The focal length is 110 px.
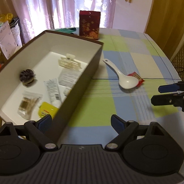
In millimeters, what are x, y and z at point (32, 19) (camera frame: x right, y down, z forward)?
(-829, -1063, 1076)

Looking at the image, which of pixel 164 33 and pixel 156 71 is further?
pixel 164 33

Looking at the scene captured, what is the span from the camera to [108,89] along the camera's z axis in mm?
364

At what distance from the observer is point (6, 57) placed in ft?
2.58

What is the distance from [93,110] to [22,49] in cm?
31.6

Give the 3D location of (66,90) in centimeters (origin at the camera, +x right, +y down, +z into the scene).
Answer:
(-7.8, -0.4, 31.6)

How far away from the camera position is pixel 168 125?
297 mm

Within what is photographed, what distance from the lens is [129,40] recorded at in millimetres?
571

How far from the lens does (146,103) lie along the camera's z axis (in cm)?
34.5

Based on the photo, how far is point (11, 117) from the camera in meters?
0.27

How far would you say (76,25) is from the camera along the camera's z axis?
1.37 meters

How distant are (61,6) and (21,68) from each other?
1310 millimetres

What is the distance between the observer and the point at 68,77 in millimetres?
344

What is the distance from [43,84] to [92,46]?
0.713 feet

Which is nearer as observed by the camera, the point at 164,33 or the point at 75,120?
the point at 75,120

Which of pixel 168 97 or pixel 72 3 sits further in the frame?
pixel 72 3

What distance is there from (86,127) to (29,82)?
0.816 ft
